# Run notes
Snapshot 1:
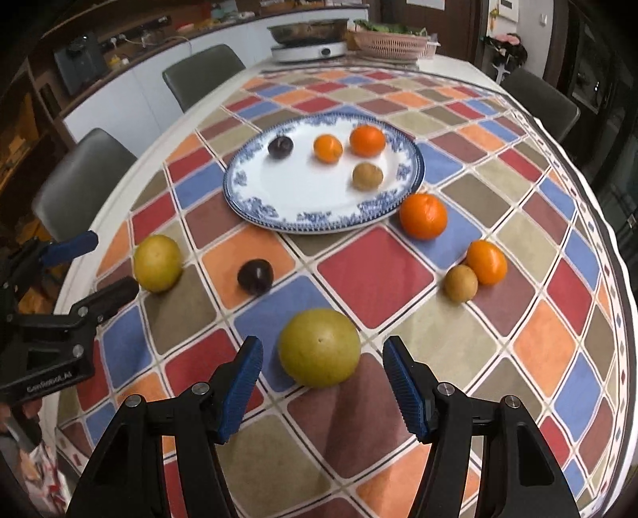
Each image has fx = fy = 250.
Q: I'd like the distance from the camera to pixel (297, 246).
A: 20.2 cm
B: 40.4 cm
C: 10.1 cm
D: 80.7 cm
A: A
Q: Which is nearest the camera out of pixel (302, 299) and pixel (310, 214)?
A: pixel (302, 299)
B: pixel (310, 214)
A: A
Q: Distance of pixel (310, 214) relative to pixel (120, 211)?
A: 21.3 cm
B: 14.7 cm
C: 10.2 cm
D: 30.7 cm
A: D
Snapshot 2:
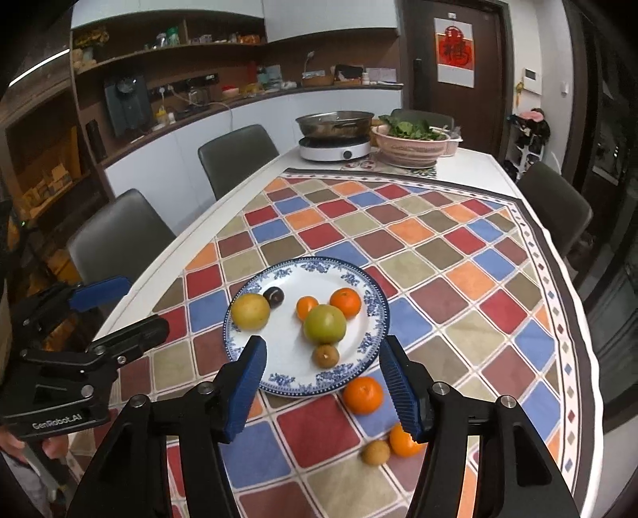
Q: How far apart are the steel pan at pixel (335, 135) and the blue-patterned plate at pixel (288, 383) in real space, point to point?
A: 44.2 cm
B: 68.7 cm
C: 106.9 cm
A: B
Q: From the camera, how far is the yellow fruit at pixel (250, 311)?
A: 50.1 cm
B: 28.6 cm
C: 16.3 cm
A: B
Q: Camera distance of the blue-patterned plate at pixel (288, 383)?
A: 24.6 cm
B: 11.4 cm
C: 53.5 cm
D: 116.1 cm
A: A
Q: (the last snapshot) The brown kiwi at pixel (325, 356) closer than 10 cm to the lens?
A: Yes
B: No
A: B
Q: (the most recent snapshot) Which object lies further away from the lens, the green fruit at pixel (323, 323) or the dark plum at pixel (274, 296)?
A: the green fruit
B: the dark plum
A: B
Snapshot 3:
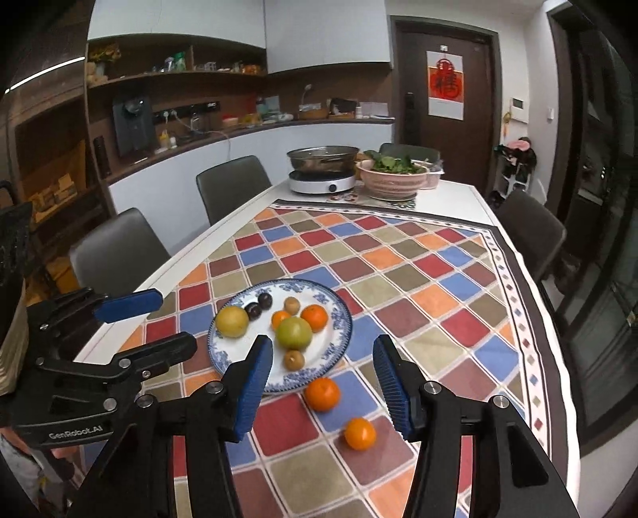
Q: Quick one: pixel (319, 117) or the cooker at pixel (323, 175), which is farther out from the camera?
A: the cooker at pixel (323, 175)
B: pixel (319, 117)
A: B
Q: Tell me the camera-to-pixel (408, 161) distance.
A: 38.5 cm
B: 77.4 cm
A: B
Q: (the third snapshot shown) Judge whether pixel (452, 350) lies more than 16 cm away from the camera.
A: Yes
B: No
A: A
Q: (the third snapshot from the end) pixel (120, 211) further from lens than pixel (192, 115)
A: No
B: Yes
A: A
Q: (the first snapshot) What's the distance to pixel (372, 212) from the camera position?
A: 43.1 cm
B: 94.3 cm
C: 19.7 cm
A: C
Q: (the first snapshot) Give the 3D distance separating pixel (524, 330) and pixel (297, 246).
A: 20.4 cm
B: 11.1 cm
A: A
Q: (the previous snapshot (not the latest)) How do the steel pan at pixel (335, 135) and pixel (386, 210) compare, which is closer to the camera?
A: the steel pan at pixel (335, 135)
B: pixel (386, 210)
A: B
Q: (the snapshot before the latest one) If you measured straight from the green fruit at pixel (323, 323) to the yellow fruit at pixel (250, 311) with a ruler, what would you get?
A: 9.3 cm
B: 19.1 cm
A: A
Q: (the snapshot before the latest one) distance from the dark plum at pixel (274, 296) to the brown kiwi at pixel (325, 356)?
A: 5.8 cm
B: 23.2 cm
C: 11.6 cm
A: C
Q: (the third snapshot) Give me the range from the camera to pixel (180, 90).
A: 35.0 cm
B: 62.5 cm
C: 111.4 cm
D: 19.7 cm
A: C
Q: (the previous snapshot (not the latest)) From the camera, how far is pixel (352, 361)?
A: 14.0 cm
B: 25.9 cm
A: B
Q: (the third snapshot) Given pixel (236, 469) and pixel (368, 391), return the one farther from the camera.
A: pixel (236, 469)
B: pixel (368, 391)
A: B
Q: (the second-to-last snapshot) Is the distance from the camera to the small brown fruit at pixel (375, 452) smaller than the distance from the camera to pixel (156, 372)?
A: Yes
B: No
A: A
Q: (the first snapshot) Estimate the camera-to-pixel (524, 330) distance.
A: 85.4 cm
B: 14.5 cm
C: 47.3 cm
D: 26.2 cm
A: B
